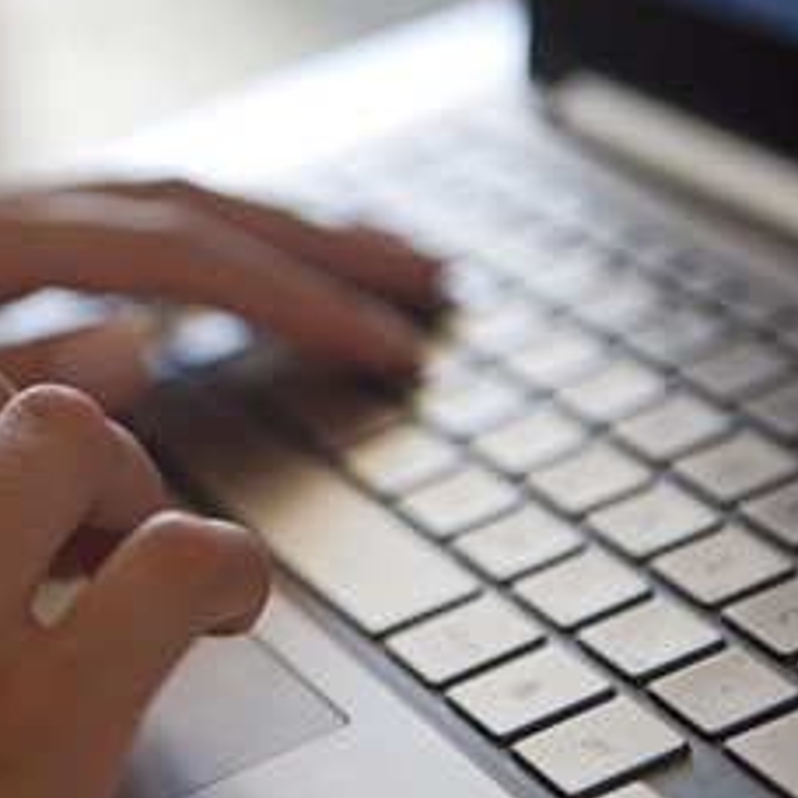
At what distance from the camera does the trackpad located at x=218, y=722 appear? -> 49.5 centimetres
